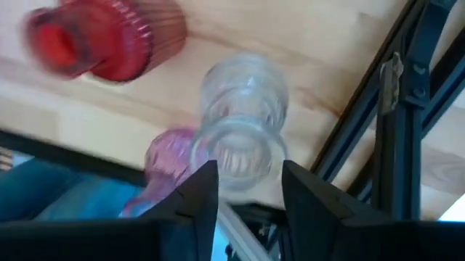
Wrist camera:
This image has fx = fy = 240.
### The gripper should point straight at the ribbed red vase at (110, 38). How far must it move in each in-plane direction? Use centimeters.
Jog 7 centimetres left and 6 centimetres up.

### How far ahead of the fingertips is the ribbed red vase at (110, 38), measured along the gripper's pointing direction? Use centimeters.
It's 4 centimetres.

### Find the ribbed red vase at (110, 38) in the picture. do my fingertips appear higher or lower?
The fingertips are lower in the picture.

